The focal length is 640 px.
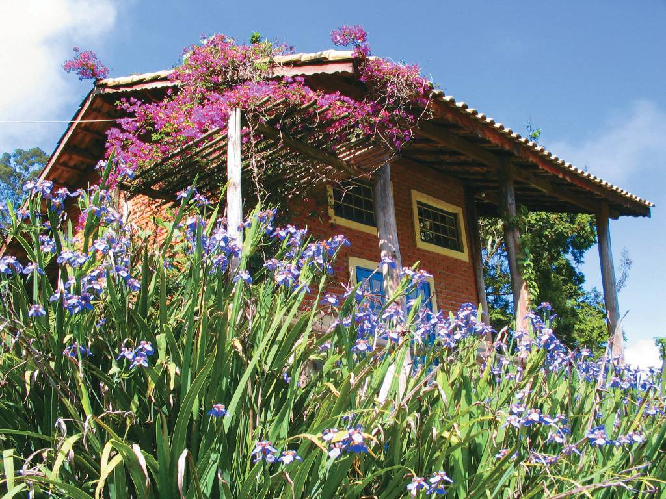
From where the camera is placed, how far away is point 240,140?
609 cm

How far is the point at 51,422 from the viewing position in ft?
8.19

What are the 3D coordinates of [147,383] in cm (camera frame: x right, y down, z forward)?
(-75, 54, 261)

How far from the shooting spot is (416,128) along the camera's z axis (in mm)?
8016

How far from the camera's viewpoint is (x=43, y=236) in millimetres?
3203

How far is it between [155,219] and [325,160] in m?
2.83

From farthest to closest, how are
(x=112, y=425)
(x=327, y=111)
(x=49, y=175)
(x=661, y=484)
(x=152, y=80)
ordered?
1. (x=49, y=175)
2. (x=152, y=80)
3. (x=327, y=111)
4. (x=661, y=484)
5. (x=112, y=425)

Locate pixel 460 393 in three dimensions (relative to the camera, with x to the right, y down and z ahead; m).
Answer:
(0.60, 0.68, 3.03)

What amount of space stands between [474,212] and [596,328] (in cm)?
815

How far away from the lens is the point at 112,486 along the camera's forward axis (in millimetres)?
2268

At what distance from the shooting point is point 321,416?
2482 mm

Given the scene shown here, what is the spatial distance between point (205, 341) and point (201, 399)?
0.79 ft

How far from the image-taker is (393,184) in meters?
10.2

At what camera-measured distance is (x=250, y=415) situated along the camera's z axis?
2453 millimetres

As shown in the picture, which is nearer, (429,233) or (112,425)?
(112,425)

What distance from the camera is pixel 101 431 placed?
7.96ft

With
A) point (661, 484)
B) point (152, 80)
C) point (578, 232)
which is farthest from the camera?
point (578, 232)

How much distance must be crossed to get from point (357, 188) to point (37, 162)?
3689 cm

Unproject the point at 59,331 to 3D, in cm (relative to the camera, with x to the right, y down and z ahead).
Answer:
(-112, 33, 262)

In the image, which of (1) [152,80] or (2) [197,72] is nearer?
(2) [197,72]

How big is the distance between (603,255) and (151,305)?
31.3ft

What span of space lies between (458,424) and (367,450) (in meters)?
0.62

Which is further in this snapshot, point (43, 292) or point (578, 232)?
point (578, 232)
